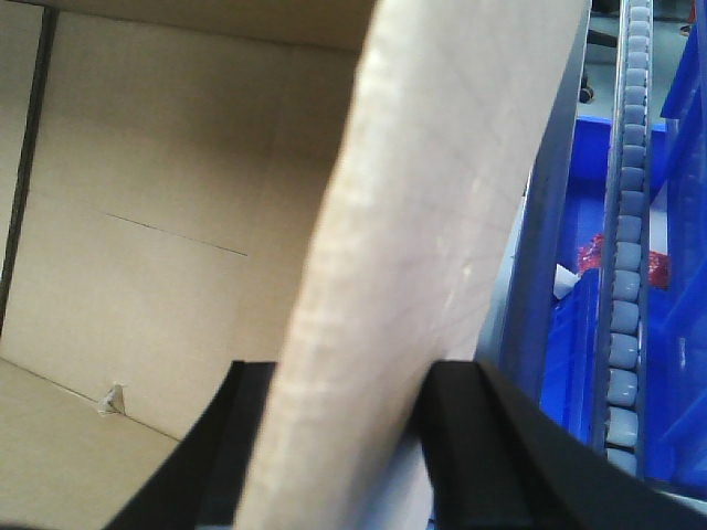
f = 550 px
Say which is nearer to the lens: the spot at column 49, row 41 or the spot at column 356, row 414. the spot at column 356, row 414
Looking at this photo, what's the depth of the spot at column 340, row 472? 68 mm
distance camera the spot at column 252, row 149 339 mm
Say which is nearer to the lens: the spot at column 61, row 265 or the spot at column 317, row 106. the spot at column 317, row 106
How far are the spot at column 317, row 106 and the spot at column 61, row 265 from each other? 213 mm
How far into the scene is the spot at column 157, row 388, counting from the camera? 350 mm
